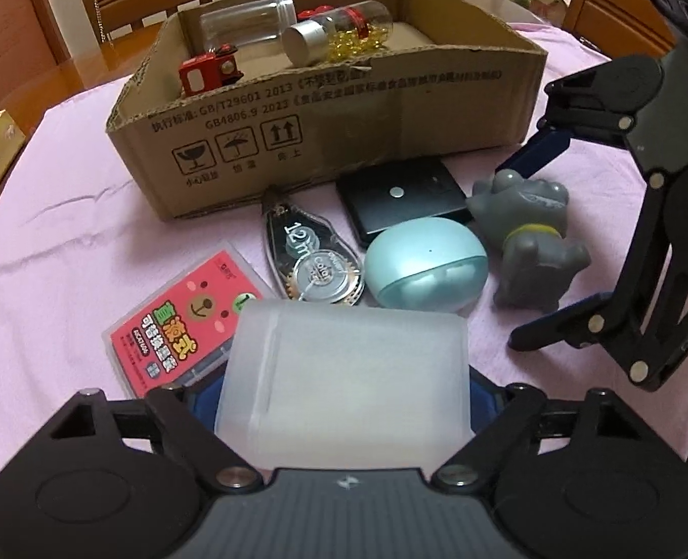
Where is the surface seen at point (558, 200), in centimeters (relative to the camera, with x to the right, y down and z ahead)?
(10.5, -3.9, 16.0)

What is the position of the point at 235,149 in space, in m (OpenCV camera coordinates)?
(-0.057, -0.068, 0.183)

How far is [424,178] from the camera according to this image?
0.210m

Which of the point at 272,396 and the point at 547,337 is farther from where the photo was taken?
the point at 547,337

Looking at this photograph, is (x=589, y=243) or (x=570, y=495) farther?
(x=589, y=243)

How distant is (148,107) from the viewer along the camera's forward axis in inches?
7.88

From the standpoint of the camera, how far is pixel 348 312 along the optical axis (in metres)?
0.132

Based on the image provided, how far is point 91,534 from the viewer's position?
3.8 centimetres

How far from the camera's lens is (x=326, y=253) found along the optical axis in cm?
18.3

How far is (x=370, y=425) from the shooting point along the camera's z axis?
111 millimetres

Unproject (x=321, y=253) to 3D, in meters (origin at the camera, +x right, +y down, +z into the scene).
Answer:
(-0.011, -0.013, 0.183)

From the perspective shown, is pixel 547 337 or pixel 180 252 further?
pixel 180 252

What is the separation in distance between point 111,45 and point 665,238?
73.0cm

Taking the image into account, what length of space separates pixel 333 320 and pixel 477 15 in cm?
25.6

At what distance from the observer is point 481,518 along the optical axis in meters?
0.048

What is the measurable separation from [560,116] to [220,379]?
0.205m

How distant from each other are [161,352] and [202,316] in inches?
1.05

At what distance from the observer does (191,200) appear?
20.3 cm

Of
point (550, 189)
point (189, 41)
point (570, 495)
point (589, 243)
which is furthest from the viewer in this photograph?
point (189, 41)

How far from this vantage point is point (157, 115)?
152mm

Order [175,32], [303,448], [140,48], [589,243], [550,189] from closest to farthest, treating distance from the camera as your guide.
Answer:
[303,448], [550,189], [589,243], [175,32], [140,48]

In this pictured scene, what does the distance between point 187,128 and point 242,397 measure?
131 mm

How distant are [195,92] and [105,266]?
0.495ft
